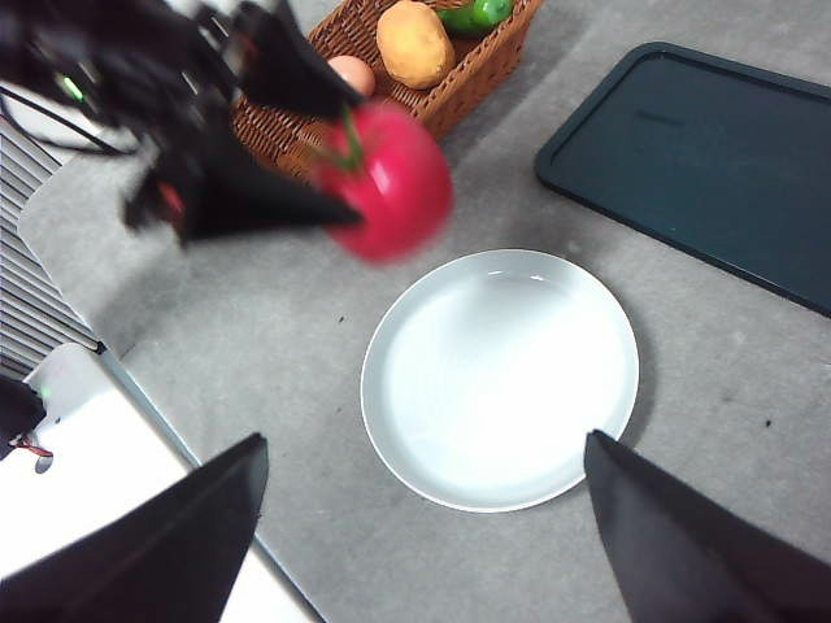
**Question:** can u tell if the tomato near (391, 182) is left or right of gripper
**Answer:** Left.

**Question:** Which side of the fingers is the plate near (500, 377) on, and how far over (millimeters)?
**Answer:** 50mm right.

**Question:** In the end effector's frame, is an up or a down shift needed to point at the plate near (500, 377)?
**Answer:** Down.

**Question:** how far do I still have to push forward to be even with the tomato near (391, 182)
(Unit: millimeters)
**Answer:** Around 163mm.

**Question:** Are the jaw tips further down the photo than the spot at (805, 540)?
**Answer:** No.

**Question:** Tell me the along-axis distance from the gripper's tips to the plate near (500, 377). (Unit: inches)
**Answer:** Around 9.7in.

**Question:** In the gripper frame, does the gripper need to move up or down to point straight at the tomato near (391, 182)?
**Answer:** Up.

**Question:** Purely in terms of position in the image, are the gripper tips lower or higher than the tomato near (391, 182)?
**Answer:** Lower.

